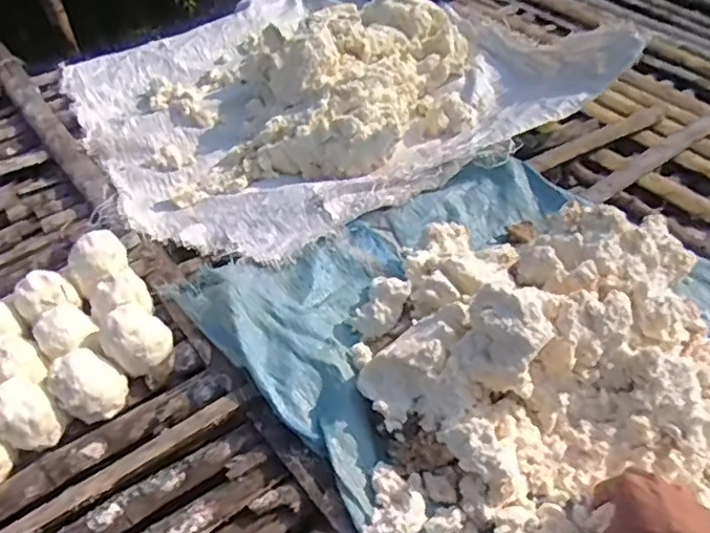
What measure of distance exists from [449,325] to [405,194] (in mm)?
365

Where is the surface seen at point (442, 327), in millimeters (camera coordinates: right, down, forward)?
(102, 72, 775)

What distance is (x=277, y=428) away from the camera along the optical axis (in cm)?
79.5

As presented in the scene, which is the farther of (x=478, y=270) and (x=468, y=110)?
(x=468, y=110)

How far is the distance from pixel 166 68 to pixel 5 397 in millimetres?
1016

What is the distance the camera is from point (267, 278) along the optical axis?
99.0 centimetres

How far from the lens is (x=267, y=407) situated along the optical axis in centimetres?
80.5

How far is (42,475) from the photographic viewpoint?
0.817m

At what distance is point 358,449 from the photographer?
762 mm

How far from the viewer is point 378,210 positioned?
42.64 inches

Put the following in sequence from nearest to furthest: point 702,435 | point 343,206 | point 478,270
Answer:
1. point 702,435
2. point 478,270
3. point 343,206

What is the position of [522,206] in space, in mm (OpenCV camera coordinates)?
(277, -100, 1093)

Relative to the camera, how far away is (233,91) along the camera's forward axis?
147.8 cm

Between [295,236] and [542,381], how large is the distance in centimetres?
46.0

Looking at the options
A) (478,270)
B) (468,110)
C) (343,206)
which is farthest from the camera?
(468,110)

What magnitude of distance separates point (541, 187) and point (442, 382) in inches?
19.86

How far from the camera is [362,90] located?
1201mm

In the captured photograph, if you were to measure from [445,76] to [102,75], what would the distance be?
2.679 ft

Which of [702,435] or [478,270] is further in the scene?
[478,270]

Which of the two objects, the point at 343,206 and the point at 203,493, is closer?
the point at 203,493

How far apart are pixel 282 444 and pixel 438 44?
0.991 meters

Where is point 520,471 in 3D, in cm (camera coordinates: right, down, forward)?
(17.8, 22.1, 71.2)

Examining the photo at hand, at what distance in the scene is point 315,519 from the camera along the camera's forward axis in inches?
28.52
